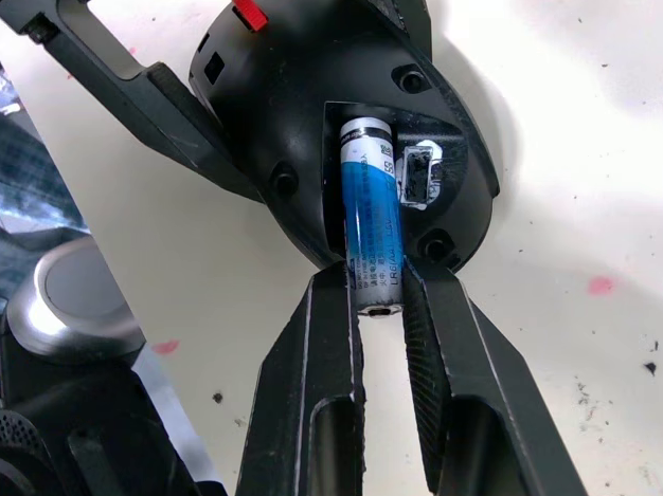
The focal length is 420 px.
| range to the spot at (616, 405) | 107mm |
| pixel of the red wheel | Not in view |
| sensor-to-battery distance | 95mm |
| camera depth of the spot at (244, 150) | 117mm |
